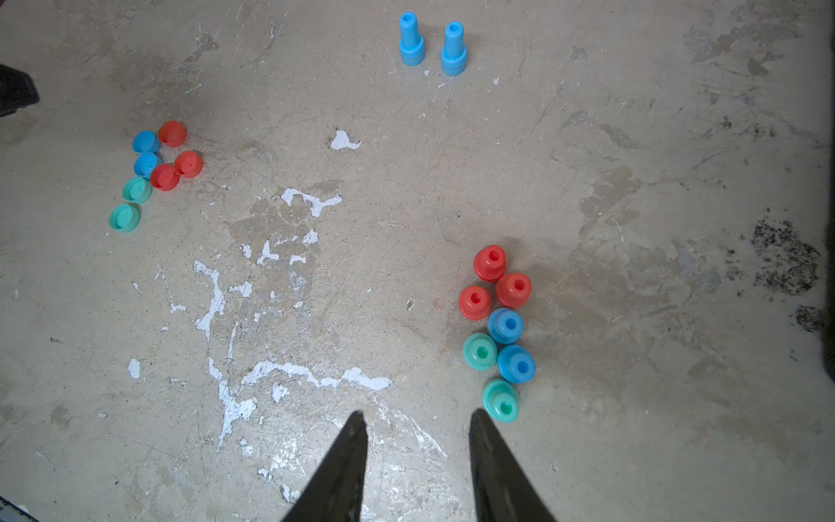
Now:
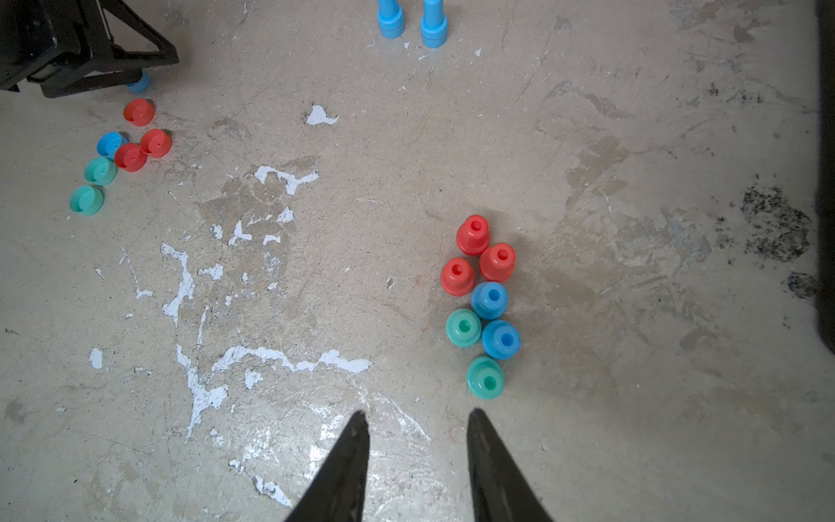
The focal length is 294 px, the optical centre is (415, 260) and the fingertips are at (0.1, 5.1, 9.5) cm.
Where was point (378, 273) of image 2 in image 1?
[398, 295]
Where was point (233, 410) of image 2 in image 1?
[262, 422]
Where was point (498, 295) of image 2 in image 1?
[514, 324]
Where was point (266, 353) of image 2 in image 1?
[292, 369]
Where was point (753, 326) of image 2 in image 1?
[760, 357]
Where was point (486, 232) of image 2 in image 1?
[503, 261]
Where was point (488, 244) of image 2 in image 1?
[504, 271]
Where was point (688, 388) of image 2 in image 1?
[695, 415]
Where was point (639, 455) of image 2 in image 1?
[647, 479]
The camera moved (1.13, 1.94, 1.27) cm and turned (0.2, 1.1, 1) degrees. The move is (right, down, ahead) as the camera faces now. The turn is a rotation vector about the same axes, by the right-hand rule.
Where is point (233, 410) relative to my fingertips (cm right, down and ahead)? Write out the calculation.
Match in image 1: (262, 422)
Lens distortion: small
Without the rotation = (262, 422) rotated by (-0.2, -1.1, -1) degrees = (257, 428)
Disparity in x = 257 - 233 = 24 px
Pixels from centre = 257 - 415 = -158 px
Depth = (focal length * move right - pixels from centre * move ahead) / disparity = (294 * 1.13 - (-158) * 1.27) / 24 = (332.22 - (-200.66)) / 24 = 532.88 / 24 = 22.2 cm
Right of the camera ≈ -13.8 cm
Down from the camera ≈ 10.6 cm
From the fingertips = (right, down, depth) - fingertips = (-13.8, 10.6, 22.2) - (0.1, 5.1, 9.5) = (-13.9, 5.5, 12.7) cm
Between the fingers? no
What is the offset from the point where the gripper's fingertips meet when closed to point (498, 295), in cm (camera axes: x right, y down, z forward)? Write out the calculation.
Match in image 1: (514, 324)
Lens distortion: small, but non-square pixels can throw off triangulation
Depth by eye ≈ 19.5 cm
Right of the camera = (x - centre x) * depth / focal length = (498 - 415) * 19.5 / 294 = 5.5 cm
Down from the camera = (y - centre y) * depth / focal length = (295 - 260) * 19.5 / 294 = 2.3 cm
From the fingertips = (right, down, depth) - fingertips = (5.5, 2.3, 19.5) - (0.1, 5.1, 9.5) = (5.4, -2.8, 10.0) cm
Between the fingers? no
